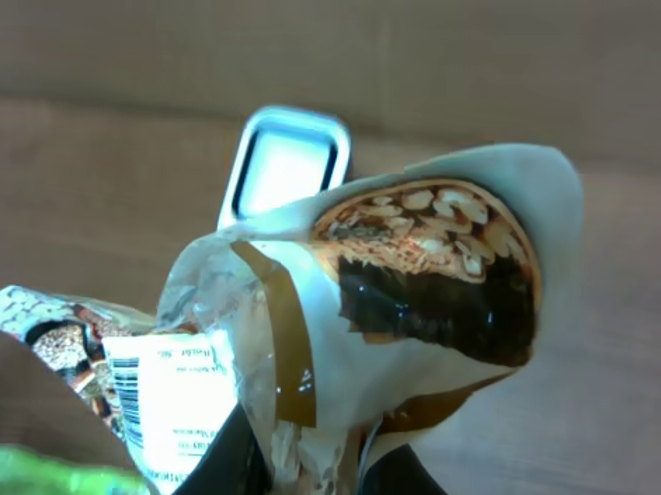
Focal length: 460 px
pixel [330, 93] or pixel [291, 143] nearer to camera pixel [291, 143]
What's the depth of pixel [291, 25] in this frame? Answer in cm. 35
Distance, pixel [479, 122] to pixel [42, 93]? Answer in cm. 49
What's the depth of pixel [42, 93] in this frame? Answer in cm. 52
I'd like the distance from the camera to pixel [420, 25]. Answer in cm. 32
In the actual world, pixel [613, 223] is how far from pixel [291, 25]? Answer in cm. 31
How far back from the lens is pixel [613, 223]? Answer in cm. 38
